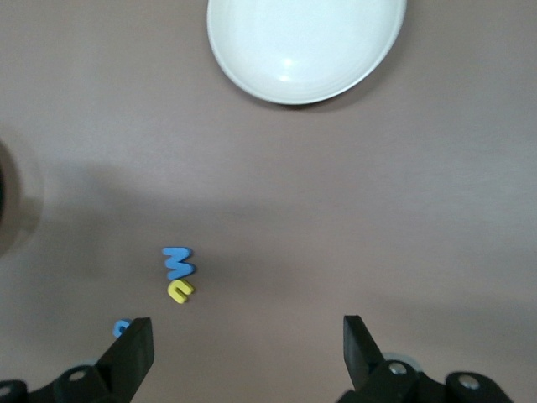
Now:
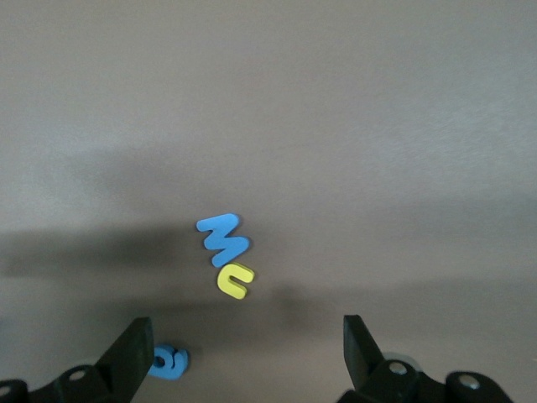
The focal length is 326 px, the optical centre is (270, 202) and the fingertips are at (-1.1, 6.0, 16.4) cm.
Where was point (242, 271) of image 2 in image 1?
[185, 286]
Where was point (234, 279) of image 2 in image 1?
[178, 290]
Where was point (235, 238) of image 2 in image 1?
[185, 264]
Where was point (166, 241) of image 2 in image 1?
[135, 255]
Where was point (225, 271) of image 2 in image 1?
[173, 283]
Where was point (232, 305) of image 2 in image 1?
[174, 305]
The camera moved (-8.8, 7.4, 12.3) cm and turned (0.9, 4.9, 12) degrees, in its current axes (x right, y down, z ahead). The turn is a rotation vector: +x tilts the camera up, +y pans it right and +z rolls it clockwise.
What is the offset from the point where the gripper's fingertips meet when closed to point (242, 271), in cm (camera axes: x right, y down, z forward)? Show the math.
Match in image 1: (185, 286)
Lens distortion: small
With the camera's turn undone = (185, 286) rotated by (-0.9, -4.9, -12) degrees = (175, 313)
Shift in x = 175 − 242 = -67 px
Pixels from centre = 175 − 270 = -95 px
Depth = (focal length × move right − pixels from centre × move ahead) ÷ shift = (326 × (-8.8) − (-95) × 12.3) ÷ (-67) = (-2868.8 − (-1168.5)) ÷ (-67) = -1700.3 ÷ (-67) = 25.4 cm
Right of the camera = (x − centre x) × depth ÷ focal length = (242 − 270) × 25.4 ÷ 326 = -2.2 cm
Down from the camera = (y − centre y) × depth ÷ focal length = (271 − 202) × 25.4 ÷ 326 = 5.4 cm
Offset = (right, down, depth) − fingertips = (-2.2, 5.4, 25.4) − (-1.1, 6.0, 16.4) = (-1.1, -0.6, 9.0) cm
Between the fingers? no
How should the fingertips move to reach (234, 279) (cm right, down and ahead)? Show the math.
Match in image 1: (178, 290)
Lens distortion: small
With the camera's turn undone = (178, 290) rotated by (-0.9, -4.9, -12) degrees = (169, 319)
Shift in x = 169 − 234 = -65 px
Pixels from centre = 169 − 270 = -101 px
Depth = (focal length × move right − pixels from centre × move ahead) ÷ shift = (326 × (-8.8) − (-101) × 12.3) ÷ (-65) = (-2868.8 − (-1242.3)) ÷ (-65) = -1626.5 ÷ (-65) = 25.0 cm
Right of the camera = (x − centre x) × depth ÷ focal length = (234 − 270) × 25.0 ÷ 326 = -2.8 cm
Down from the camera = (y − centre y) × depth ÷ focal length = (279 − 202) × 25.0 ÷ 326 = 5.9 cm
Offset = (right, down, depth) − fingertips = (-2.8, 5.9, 25.0) − (-1.1, 6.0, 16.4) = (-1.7, -0.1, 8.6) cm
Between the fingers? no
